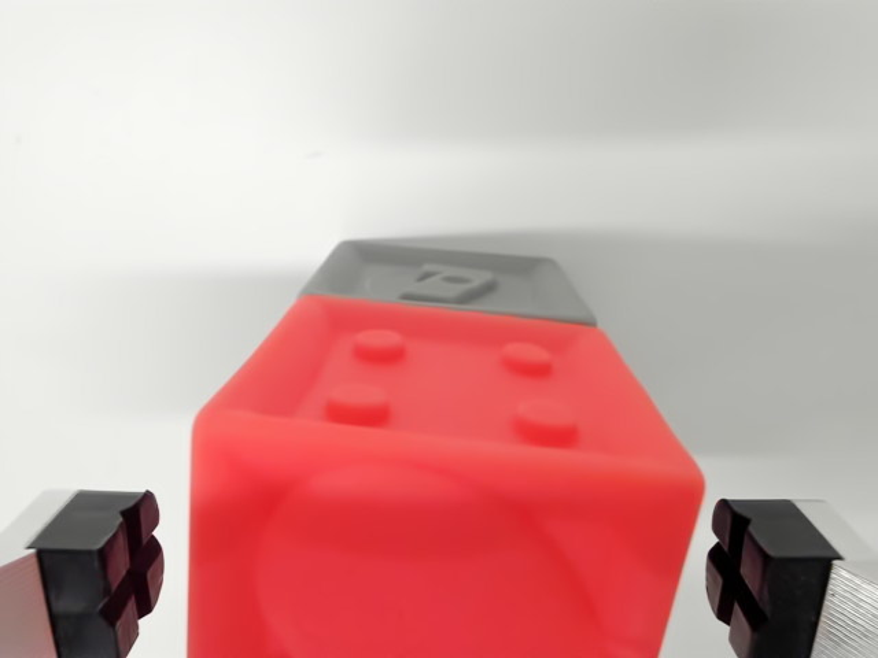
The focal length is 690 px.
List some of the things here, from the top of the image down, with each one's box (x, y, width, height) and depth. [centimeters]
gray block: [302, 241, 293, 84]; 15.5 cm
red block: [189, 296, 513, 362]; 7.3 cm

